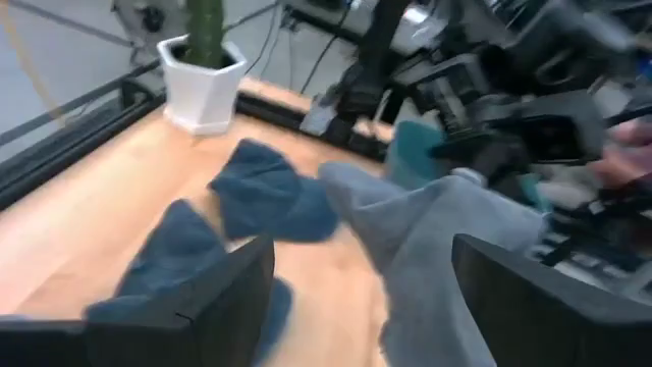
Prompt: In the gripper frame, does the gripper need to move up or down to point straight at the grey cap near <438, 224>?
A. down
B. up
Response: A.

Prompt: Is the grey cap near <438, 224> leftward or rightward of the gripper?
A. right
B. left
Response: A.

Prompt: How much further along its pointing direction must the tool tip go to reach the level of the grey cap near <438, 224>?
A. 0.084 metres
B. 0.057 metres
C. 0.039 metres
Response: B.

